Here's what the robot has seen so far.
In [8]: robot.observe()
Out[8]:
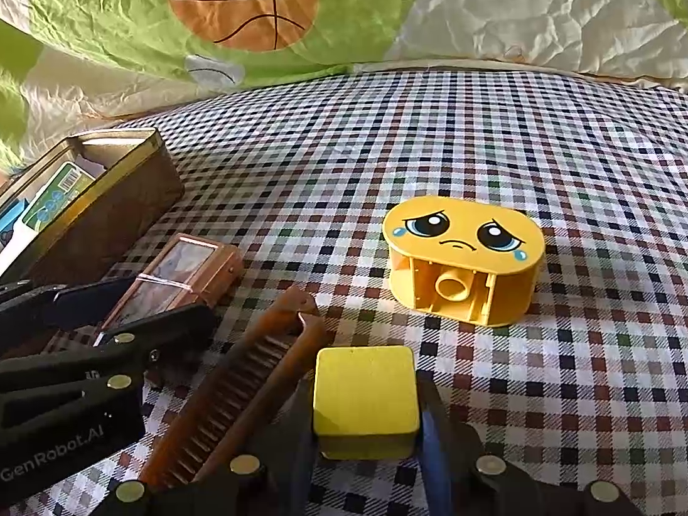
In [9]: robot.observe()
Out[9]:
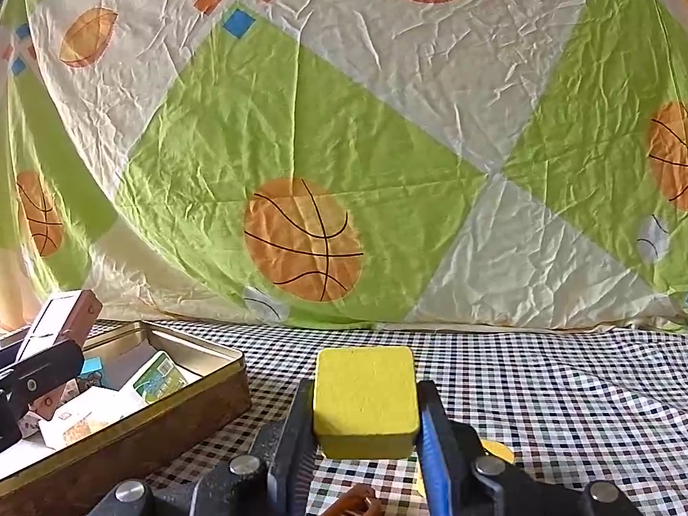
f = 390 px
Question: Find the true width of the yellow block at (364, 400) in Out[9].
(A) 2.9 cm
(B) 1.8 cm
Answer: (A)

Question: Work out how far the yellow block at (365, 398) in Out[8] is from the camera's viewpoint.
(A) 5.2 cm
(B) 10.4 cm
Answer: (B)

